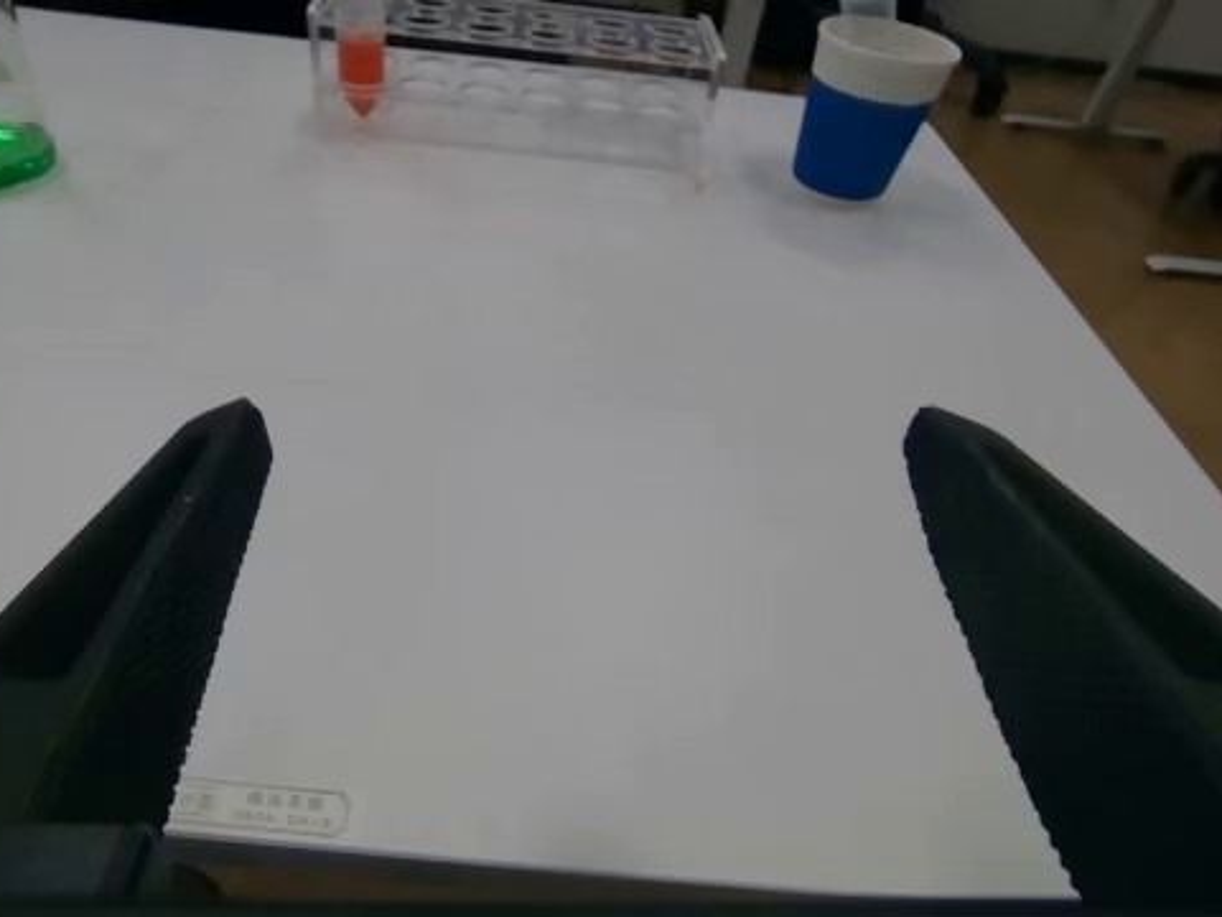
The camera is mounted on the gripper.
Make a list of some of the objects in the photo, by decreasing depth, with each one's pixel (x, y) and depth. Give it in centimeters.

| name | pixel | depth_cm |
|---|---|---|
| white table leg | [1098, 115] | 259.2 |
| clear container with red liquid | [563, 80] | 58.8 |
| test tube with red liquid | [352, 52] | 47.7 |
| blue and white cup | [877, 82] | 44.2 |

